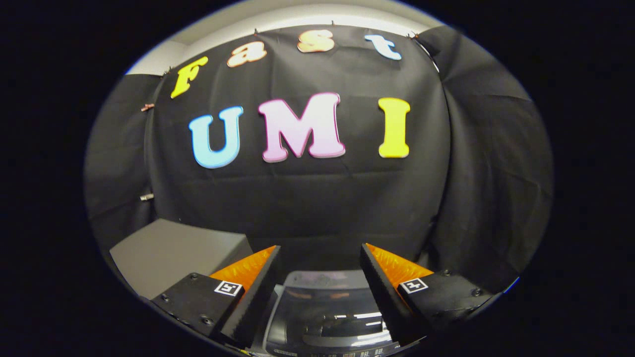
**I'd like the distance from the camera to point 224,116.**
About 61.4 centimetres.

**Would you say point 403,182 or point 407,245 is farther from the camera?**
Point 407,245.

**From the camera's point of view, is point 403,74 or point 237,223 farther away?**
The more distant is point 237,223.

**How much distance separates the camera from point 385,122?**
The depth is 62.4 centimetres.

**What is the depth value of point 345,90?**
The depth is 58.6 centimetres.

